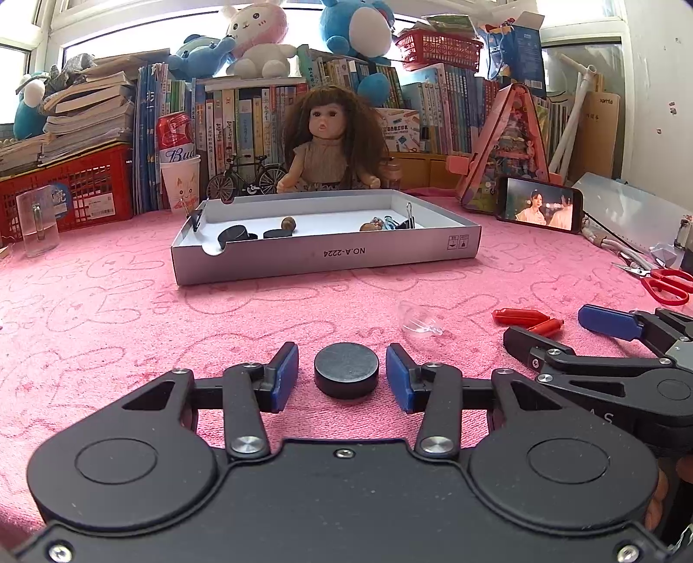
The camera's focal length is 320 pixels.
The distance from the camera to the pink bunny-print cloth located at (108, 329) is 7.4in.
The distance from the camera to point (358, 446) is 2.4in.
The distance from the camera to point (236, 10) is 22.6in.
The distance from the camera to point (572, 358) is 4.9in.
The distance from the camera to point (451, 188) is 27.2in.
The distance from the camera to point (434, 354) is 7.1in.
